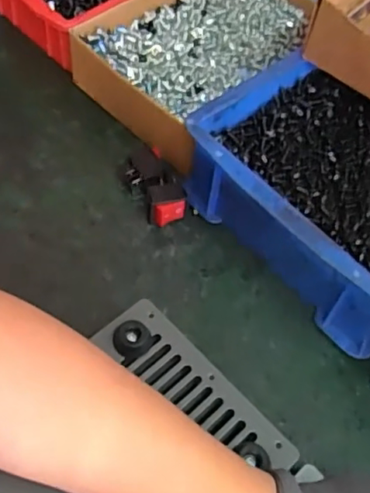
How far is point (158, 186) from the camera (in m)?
0.457
